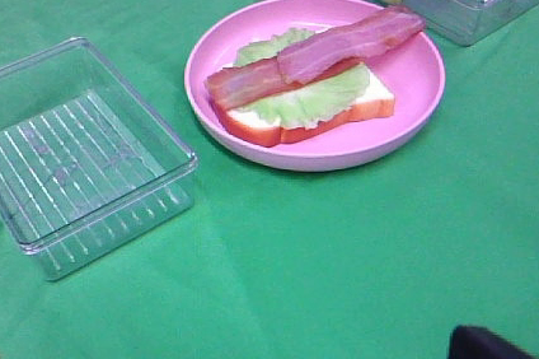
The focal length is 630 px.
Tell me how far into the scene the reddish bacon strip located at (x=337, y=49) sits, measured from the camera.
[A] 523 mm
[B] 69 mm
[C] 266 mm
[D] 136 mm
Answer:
A
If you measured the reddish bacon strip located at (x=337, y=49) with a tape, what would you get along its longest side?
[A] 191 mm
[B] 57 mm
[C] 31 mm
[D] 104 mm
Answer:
A
